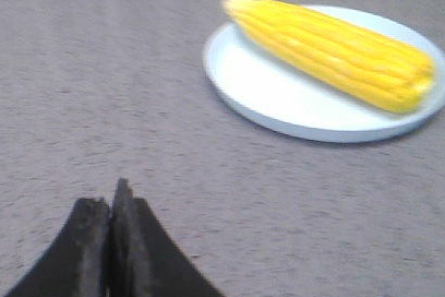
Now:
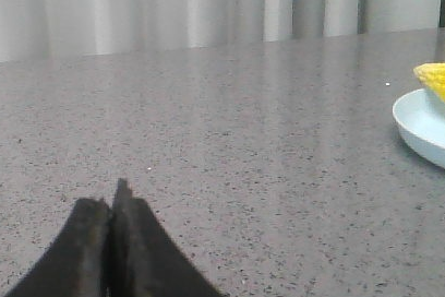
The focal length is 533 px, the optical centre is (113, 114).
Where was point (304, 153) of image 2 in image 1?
[136, 109]
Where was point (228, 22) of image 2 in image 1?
out of view
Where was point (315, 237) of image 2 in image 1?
hidden
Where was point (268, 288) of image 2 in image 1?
hidden
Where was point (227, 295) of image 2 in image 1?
hidden
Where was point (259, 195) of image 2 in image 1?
[98, 170]
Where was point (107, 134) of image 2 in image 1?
out of view
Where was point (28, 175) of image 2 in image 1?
out of view
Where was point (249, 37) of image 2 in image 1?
out of view
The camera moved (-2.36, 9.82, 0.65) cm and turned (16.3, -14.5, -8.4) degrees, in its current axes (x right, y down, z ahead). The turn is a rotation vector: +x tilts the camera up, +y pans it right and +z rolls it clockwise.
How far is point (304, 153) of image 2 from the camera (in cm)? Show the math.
Same point in image 1: (136, 109)
Lens distortion: small
Without the rotation = (136, 109) rotated by (-16.3, 14.5, 8.4) degrees = (269, 283)
Parallax in y = 283 - 153 = 130 px
Pixels from centre = 283 - 114 = 169 px
Depth = (focal length * move down - pixels from centre * move ahead) / parallax = (533 * 9.82 - 169 * 0.65) / 130 = (5234.06 - 109.85) / 130 = 5124.21 / 130 = 39.4 cm
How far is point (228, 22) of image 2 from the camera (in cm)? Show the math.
Same point in image 1: out of view, so can't triangulate
Estimated depth ~ 76.7 cm
